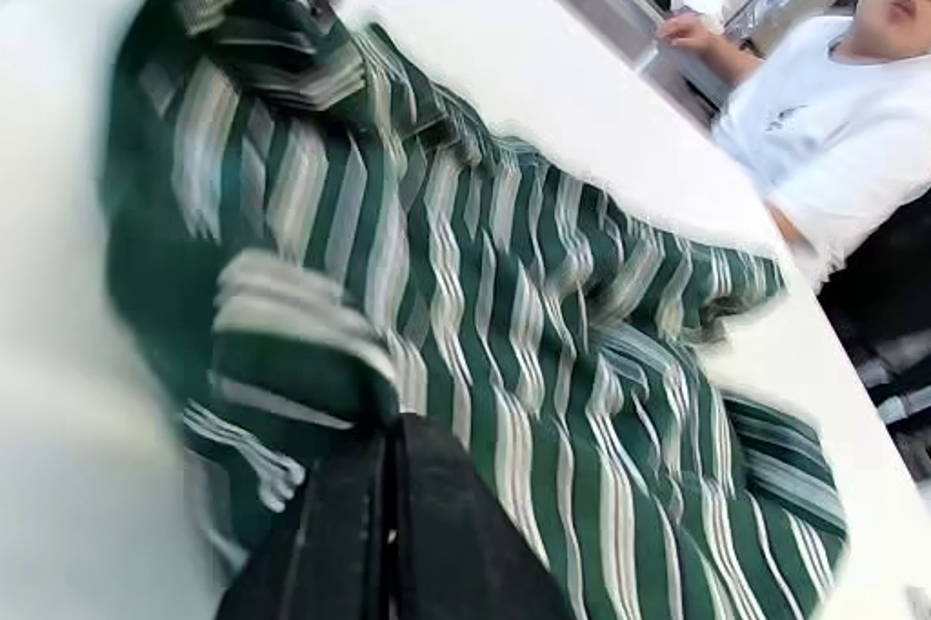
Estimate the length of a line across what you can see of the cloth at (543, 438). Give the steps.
Actual span ≈ 30.3 cm
Edges: (106, 161), (814, 610)
Span in the image = √((814 - 106)² + (610 - 161)²) = 838 px
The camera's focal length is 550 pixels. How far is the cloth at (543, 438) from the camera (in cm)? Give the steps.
Depth = focal length × actual span / span in the image = 550 × 30.3 / 838 = 19.9 cm
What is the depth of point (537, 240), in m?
0.27
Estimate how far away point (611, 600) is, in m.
0.16
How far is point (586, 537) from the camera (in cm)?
17.3
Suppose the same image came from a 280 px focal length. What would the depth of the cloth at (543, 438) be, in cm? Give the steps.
Depth = focal length × actual span / span in the image = 280 × 30.3 / 838 = 10.1 cm
